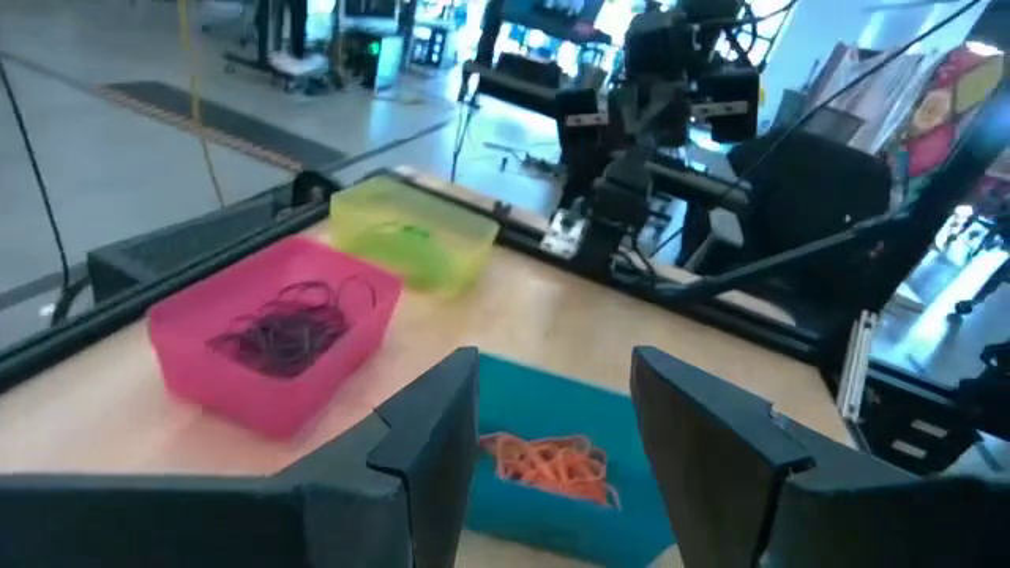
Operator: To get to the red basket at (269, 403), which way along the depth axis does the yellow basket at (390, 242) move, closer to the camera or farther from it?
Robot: Closer
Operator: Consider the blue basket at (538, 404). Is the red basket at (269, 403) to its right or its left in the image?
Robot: Left
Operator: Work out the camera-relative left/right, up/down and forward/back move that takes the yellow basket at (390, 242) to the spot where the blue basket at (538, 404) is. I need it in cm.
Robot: 16.5 cm right; 15.6 cm down; 15.2 cm back
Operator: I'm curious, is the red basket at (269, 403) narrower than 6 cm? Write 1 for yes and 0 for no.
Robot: 0
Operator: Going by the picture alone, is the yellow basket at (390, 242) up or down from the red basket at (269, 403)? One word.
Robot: Up
